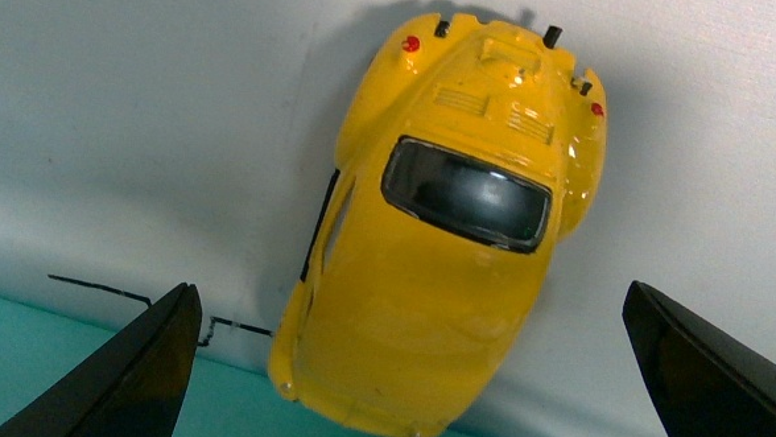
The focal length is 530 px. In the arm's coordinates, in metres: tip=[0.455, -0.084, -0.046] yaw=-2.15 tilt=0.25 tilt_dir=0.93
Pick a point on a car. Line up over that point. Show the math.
Car: at (442, 235)
Spot straight below the gripper: (401, 287)
Offset right in the picture ~ 0.007 m
Offset up in the picture ~ 0.019 m
Picture right, in the arm's axes = (cos(yaw), sin(yaw)) = (cos(-2.15), sin(-2.15)) = (-0.547, -0.837)
Picture up, in the arm's axes = (-sin(yaw), cos(yaw)) = (0.837, -0.547)
Move = offset right * picture right + offset up * picture up = 0.007 * (-0.547, -0.837) + 0.019 * (0.837, -0.547) = (0.012, -0.016) m
New position = tip + move = (0.455, -0.084) + (0.012, -0.016) = (0.467, -0.100) m
Distance to move = sqrt(0.012**2 + (-0.016)**2) = 0.02000 m
Lined up before the move (within 0.02 m)? 0.02000 >= 0.02, so no
